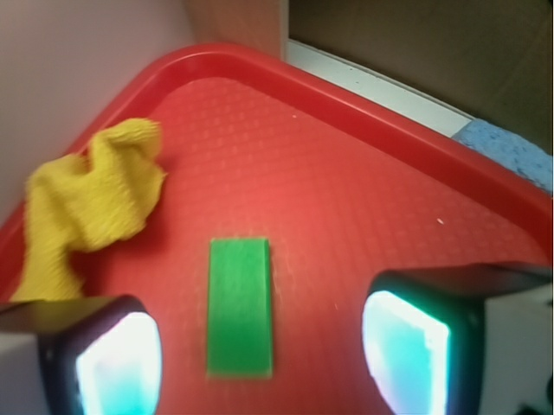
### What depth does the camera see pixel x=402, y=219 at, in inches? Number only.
6.2

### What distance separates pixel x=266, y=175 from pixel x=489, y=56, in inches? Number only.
5.7

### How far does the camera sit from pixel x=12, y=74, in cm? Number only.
13.4

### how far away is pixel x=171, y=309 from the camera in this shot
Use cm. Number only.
15.1

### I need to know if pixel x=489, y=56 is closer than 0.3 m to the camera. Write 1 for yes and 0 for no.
1

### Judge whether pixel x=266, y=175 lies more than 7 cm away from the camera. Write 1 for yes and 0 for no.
1

